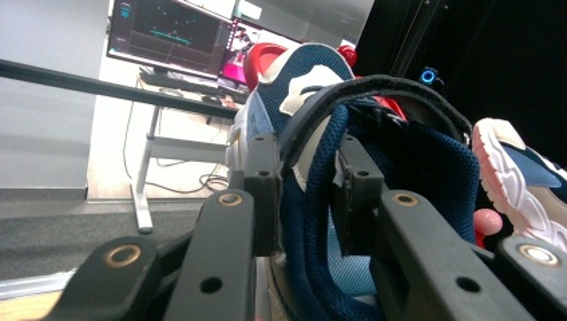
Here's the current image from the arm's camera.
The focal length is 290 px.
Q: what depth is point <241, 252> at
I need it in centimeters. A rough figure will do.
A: ~6 cm
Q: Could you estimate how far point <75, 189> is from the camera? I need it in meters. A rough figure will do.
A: ~1.50 m
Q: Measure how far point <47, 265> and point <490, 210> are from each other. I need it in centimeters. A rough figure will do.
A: ~149 cm
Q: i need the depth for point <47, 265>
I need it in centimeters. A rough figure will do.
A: ~116 cm
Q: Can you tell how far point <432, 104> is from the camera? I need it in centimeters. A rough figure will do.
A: ~11 cm
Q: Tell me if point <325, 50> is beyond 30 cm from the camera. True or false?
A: false
